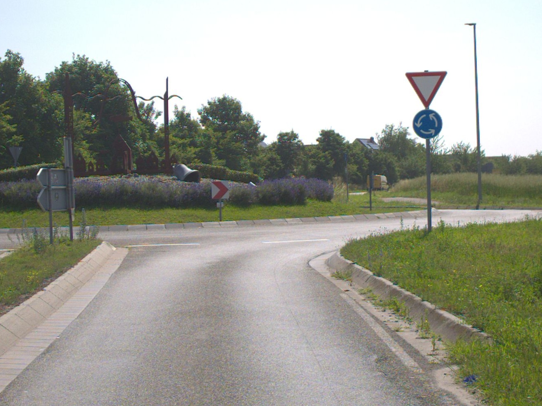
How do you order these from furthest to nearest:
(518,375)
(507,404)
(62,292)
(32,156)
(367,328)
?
(32,156), (62,292), (367,328), (518,375), (507,404)

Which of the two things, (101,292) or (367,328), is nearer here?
(367,328)

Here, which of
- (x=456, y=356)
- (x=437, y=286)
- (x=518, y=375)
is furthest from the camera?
(x=437, y=286)

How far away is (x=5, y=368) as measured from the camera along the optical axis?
9.93 m

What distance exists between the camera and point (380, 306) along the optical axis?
15.3m

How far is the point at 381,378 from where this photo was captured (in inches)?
377

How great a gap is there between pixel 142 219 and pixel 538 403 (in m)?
33.6

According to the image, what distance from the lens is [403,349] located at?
11.3 metres

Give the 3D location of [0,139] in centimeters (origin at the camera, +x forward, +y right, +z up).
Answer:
(7404, -1434, 337)

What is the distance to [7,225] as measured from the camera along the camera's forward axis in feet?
137

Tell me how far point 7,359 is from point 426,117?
18572 mm

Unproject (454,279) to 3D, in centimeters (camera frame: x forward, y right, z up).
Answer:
(1652, 216, -89)

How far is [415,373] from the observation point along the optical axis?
31.1 feet

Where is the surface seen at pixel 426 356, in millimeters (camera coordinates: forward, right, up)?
(10597, 1175, -1153)

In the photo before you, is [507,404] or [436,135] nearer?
[507,404]

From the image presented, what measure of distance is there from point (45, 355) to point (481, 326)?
362 cm

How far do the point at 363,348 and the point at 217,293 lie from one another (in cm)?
655

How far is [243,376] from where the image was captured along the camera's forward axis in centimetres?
954

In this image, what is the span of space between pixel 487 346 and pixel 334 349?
157 centimetres

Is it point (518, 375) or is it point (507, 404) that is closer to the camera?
point (507, 404)

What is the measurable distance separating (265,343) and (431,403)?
3.50 meters

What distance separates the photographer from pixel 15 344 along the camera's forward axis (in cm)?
1146

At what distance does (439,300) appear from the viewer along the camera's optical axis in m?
14.7
